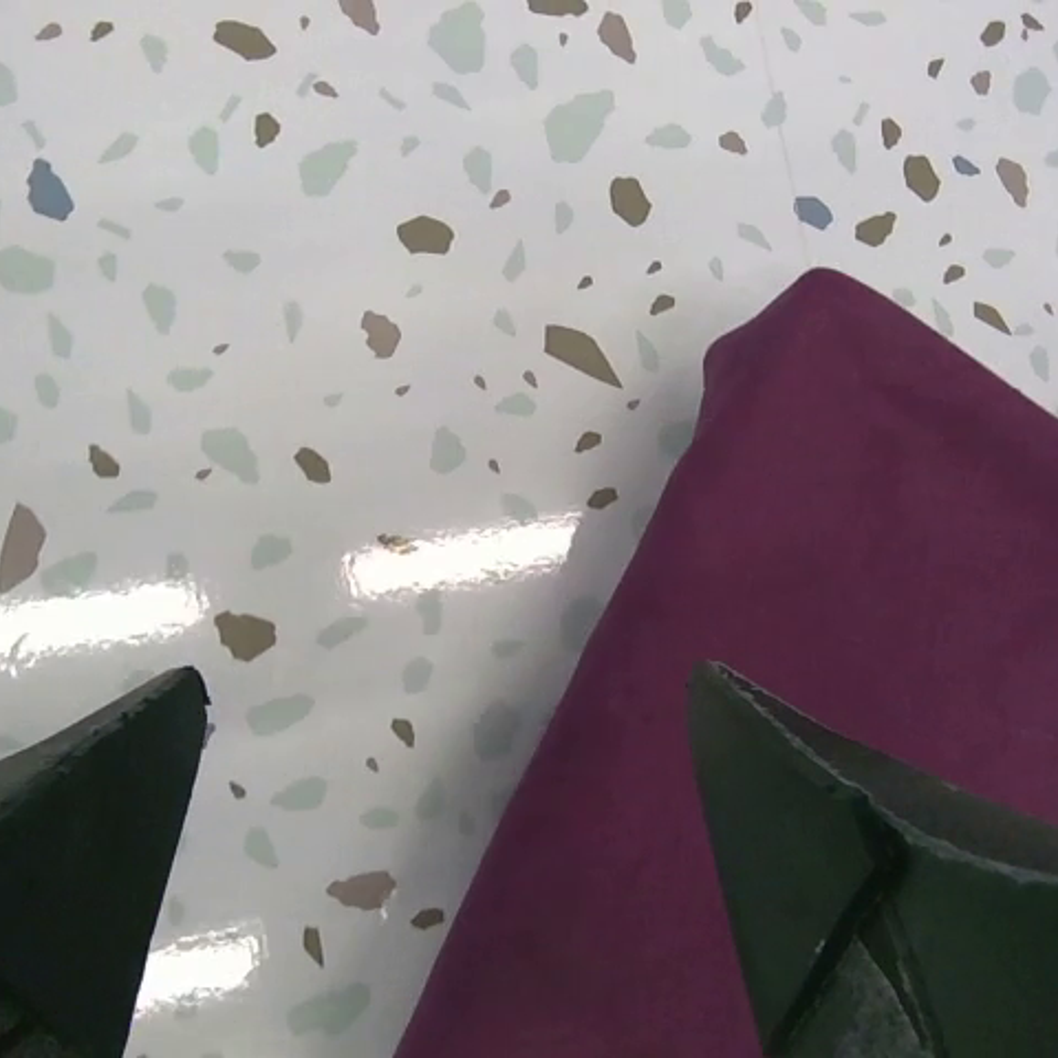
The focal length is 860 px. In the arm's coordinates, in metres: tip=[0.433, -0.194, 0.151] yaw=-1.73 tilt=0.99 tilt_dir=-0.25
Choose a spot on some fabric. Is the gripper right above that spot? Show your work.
Fabric: pixel (884, 538)
Spot straight below the gripper: (408, 670)
Gap right in the image ≈ 0.130 m
Gap up in the image ≈ 0.037 m
Image right, in the arm's axes = (cos(yaw), sin(yaw)) = (cos(-1.73), sin(-1.73)) = (-0.159, -0.987)
Image up, in the arm's axes = (-sin(yaw), cos(yaw)) = (0.987, -0.159)
Move = gap right × image right + gap up × image up = 0.130 × (-0.159, -0.987) + 0.037 × (0.987, -0.159) = (0.016, -0.134) m
Target = tip + move = (0.433, -0.194) + (0.016, -0.134) = (0.449, -0.328) m
Distance to move = √(0.016² + (-0.134)²) = 0.135 m
Lined up (within 0.02 m)? 0.135 ≥ 0.02, so no
